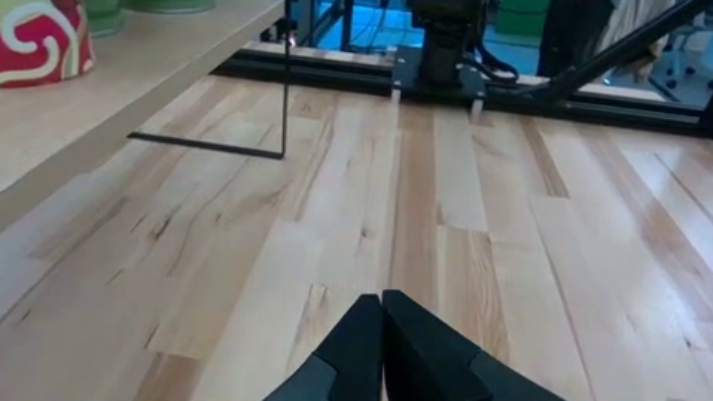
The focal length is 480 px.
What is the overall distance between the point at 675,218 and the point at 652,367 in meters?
0.22

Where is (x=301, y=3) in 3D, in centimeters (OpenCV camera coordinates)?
(-22.5, -78.9, 197.4)

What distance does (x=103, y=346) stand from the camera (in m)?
0.27

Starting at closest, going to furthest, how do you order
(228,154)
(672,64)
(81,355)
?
1. (81,355)
2. (228,154)
3. (672,64)

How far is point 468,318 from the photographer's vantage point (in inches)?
12.53

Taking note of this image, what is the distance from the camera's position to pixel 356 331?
82mm

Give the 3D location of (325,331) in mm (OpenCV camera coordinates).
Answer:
(-20, 81, 295)

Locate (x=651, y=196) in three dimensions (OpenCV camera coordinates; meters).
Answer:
(0.295, -0.004, 0.496)

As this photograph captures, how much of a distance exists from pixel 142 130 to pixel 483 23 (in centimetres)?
43.3

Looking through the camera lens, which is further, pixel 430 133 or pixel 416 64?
pixel 416 64

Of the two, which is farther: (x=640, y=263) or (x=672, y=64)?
(x=672, y=64)

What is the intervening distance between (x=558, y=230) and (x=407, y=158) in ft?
0.54

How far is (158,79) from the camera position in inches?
8.43

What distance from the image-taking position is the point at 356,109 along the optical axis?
615mm

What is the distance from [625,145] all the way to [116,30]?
1.880 feet

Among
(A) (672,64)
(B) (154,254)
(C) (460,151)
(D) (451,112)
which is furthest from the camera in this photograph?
(A) (672,64)

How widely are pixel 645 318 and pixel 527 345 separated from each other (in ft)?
0.32

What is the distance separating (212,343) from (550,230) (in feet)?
0.97

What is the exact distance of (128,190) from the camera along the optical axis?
1.328ft

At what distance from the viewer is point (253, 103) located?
595mm

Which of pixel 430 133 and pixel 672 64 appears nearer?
pixel 430 133

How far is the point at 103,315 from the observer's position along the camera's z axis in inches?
11.21

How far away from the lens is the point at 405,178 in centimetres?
47.4
